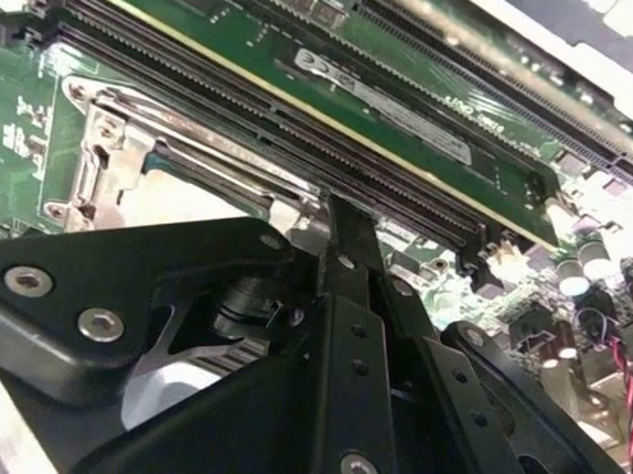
Question: Does the camera see point [379, 295] from a shorter distance than point [498, 433]?
Answer: nope

Question: Estimate how far from the lens point [243, 244] is.
Answer: 113 millimetres

Question: How much further from the camera does point [549, 244] appear to be than point [82, 373]?
Answer: 52 millimetres

Question: What's the depth to point [359, 63]?
Answer: 128 millimetres

